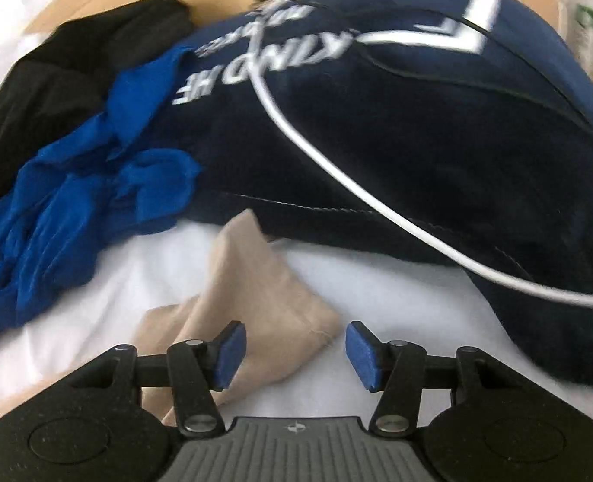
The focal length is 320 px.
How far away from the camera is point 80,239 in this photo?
20.6cm

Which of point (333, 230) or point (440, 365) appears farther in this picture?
point (333, 230)

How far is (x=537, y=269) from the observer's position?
12.6 cm

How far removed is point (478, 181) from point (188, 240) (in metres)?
0.17

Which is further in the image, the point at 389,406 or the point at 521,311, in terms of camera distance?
the point at 521,311

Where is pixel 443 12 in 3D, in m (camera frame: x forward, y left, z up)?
(0.130, -0.080, 0.127)

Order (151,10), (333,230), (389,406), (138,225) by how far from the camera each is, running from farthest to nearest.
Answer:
(151,10), (138,225), (333,230), (389,406)

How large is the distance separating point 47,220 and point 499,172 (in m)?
0.31

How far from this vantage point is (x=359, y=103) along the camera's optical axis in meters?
0.15

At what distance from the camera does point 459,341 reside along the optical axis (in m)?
0.12

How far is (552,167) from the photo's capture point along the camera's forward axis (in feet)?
0.38

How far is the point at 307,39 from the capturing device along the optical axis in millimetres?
169

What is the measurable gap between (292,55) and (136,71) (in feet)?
0.74

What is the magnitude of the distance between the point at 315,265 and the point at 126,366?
110mm

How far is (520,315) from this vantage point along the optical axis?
0.400 feet

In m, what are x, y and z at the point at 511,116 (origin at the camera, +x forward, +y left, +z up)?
(0.120, -0.103, 0.061)

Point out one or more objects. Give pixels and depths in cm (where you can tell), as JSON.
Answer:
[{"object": "beige cloth", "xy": [243, 289]}, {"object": "smooth navy printed garment", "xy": [417, 151], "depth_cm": 14.7}, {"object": "white sheet", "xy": [374, 285], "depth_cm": 15.2}]

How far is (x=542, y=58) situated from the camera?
0.361 feet
